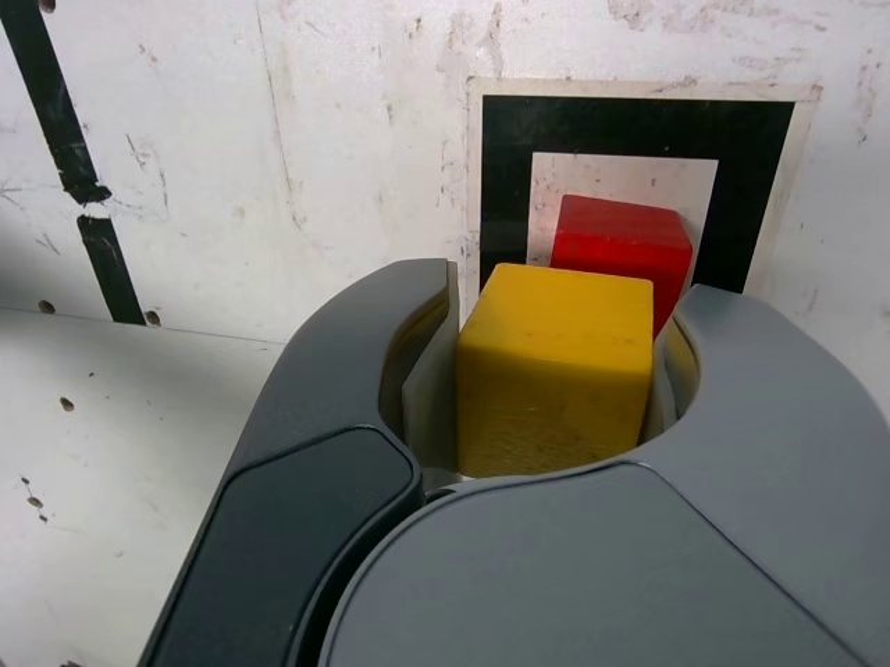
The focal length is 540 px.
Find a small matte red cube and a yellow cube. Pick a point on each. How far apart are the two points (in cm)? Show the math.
Small matte red cube: pixel (604, 236), depth ~ 15.8 cm
Yellow cube: pixel (554, 343), depth ~ 10.8 cm
Gap in the image plane ~ 3.9 cm
Depth gap = 15.8 - 10.8 = 5.0 cm
Total distance = sqrt(gap in the image plane**2 + depth gap**2) = sqrt(3.9**2 + 5.0**2) = 6.3 cm
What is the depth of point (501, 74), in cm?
17.9
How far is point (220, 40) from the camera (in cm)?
19.5
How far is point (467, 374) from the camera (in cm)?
11.1
